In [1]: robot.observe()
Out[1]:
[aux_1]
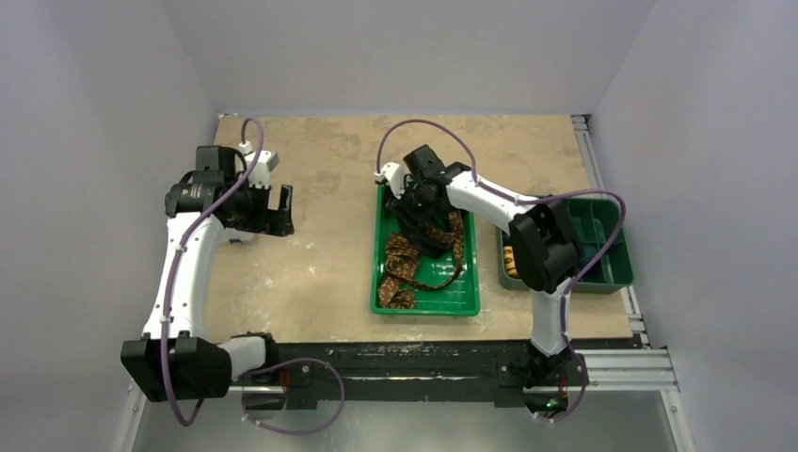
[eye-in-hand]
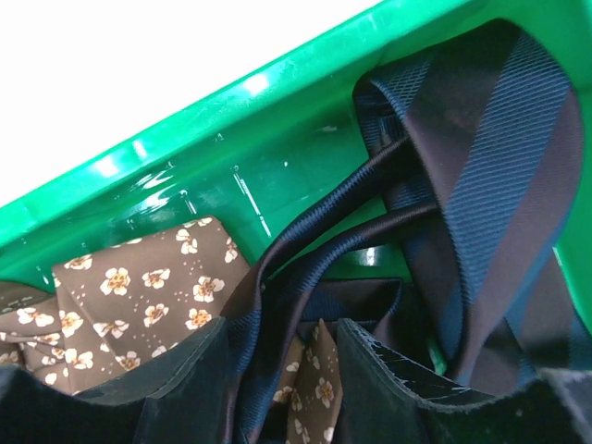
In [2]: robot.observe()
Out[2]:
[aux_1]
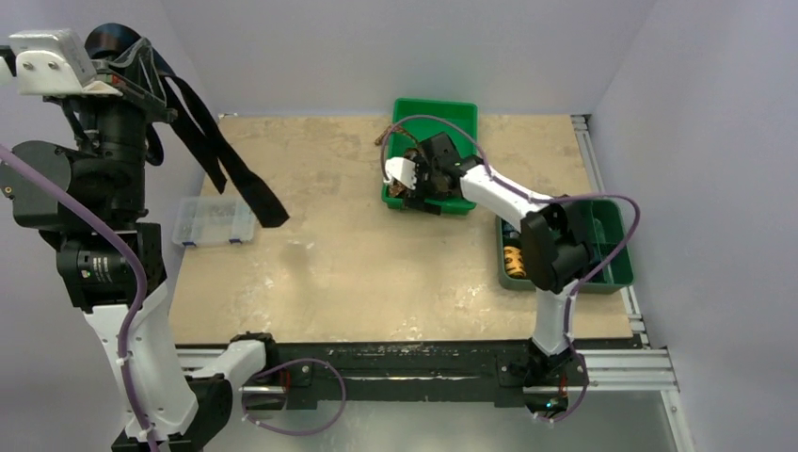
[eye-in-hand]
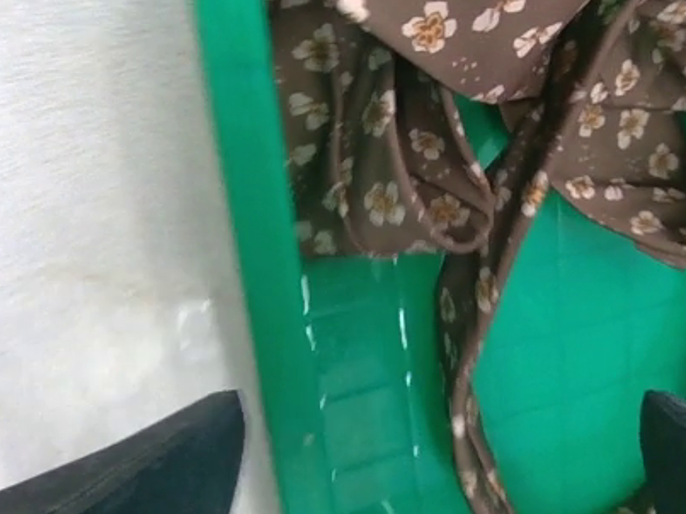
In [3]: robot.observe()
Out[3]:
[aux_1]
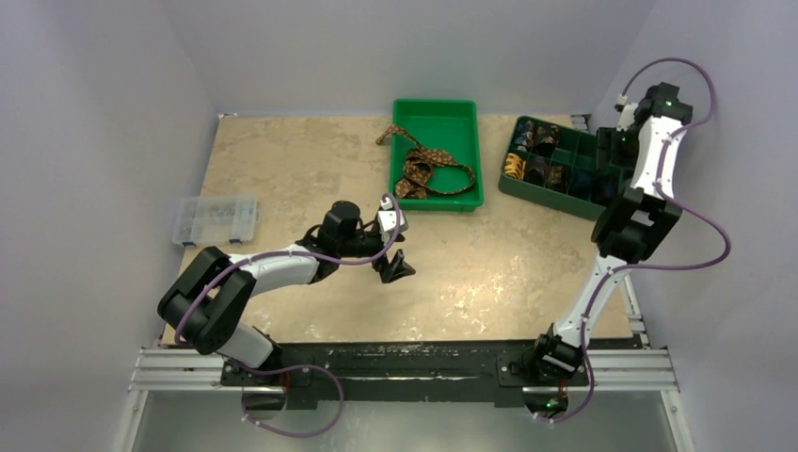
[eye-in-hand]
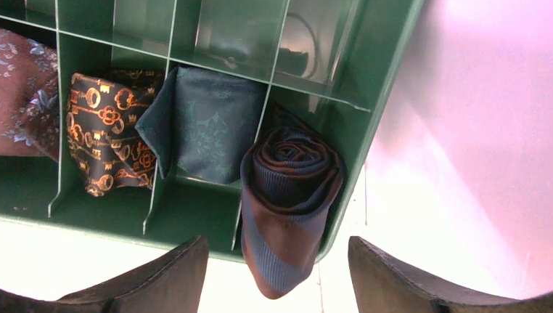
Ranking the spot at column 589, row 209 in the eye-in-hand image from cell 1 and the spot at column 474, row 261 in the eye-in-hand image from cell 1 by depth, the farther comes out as the spot at column 589, row 209 in the eye-in-hand image from cell 1.
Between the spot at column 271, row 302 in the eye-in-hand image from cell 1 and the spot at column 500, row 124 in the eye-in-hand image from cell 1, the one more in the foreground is the spot at column 500, row 124 in the eye-in-hand image from cell 1.
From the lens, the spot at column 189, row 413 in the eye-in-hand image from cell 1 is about 8.1 cm away.
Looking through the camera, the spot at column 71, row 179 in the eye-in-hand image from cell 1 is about 12.5 cm away.
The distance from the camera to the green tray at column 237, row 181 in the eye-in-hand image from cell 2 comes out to 13.5 cm.
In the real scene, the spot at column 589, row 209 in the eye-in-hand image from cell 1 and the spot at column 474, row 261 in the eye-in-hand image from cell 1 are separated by 6.5 cm, point to point.
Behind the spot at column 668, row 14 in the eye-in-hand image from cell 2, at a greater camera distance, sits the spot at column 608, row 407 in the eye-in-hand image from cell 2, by 6.8 cm.
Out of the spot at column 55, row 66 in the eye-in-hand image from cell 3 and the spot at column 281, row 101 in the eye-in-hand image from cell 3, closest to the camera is the spot at column 55, row 66 in the eye-in-hand image from cell 3.
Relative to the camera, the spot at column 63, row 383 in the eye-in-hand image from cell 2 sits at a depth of 20.2 cm.
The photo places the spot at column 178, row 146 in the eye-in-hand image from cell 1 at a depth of 12.1 cm.
